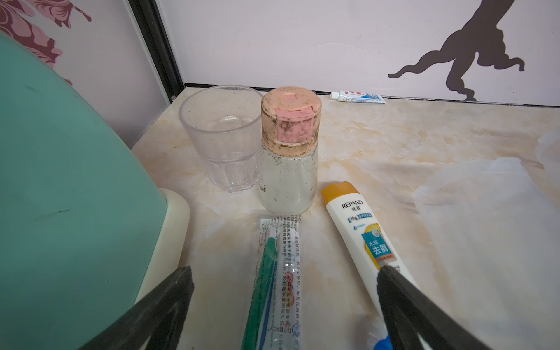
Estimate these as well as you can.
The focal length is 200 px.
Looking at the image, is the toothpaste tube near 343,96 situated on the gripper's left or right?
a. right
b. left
a
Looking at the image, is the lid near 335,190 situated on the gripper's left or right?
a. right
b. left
a
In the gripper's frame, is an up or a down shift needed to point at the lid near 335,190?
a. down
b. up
a
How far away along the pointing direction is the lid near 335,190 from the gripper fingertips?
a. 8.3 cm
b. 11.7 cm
b
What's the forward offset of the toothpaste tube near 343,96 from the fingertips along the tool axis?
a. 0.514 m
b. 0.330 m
b
